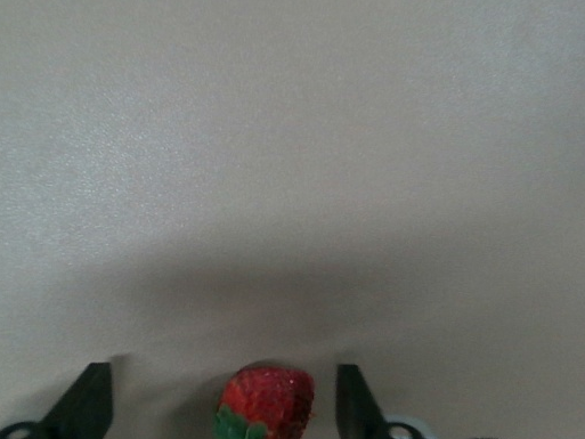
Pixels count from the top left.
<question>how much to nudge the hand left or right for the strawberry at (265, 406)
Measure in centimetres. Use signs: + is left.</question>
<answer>-1.5</answer>
